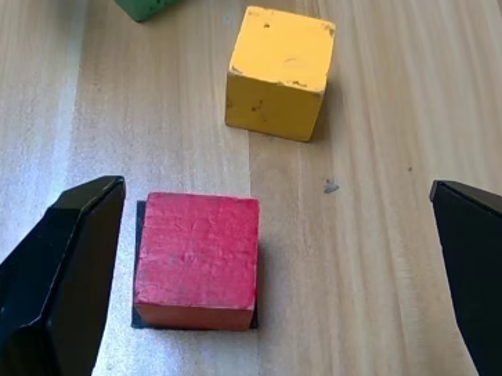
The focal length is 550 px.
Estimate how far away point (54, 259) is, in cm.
9.0
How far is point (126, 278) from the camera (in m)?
0.215
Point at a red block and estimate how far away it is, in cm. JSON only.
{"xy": [195, 271], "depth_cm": 18.4}
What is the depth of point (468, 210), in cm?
11.3
